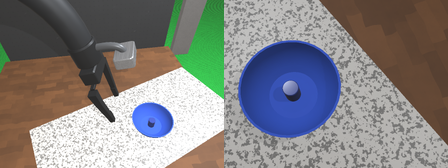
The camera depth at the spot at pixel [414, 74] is 0.326 meters.
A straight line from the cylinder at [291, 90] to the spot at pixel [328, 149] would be 0.092 meters long.
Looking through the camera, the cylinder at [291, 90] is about 0.273 meters away.
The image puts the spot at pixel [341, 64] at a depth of 0.326 meters.
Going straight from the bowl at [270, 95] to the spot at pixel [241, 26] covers 0.130 meters.
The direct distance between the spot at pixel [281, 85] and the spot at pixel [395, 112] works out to 0.165 meters.
